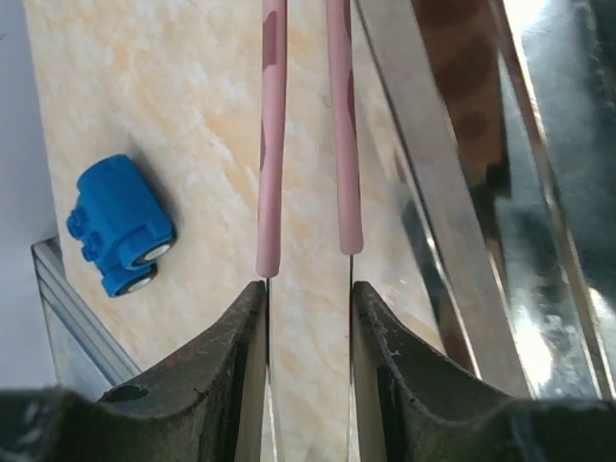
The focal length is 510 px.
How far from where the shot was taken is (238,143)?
0.720ft

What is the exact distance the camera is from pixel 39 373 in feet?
2.04

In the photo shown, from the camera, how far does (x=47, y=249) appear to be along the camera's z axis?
1.659 feet

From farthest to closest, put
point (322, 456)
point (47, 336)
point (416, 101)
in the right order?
point (47, 336)
point (322, 456)
point (416, 101)

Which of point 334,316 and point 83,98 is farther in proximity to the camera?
point 83,98

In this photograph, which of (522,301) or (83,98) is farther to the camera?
(83,98)

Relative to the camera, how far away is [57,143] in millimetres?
366

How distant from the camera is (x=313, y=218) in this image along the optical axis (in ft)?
0.67

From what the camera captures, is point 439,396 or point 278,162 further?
point 278,162

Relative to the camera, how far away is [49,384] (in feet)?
2.11

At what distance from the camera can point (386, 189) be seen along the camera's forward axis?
0.17 meters

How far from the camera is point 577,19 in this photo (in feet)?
0.37

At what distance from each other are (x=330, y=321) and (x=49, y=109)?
26.0cm

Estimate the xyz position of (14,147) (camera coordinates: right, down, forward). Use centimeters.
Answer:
(-24.5, -7.1, 43.3)

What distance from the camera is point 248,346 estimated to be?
94mm

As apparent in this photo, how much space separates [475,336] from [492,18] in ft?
0.32

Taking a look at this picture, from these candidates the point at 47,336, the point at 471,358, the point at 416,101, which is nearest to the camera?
the point at 416,101

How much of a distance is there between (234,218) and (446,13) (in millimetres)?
141

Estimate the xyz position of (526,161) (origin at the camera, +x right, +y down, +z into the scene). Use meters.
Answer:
(0.058, -0.019, 0.133)

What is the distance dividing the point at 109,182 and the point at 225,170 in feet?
0.24

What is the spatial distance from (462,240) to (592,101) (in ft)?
0.18

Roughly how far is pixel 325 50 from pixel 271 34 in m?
0.03

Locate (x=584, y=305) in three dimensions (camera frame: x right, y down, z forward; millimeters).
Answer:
(76, 20, 137)
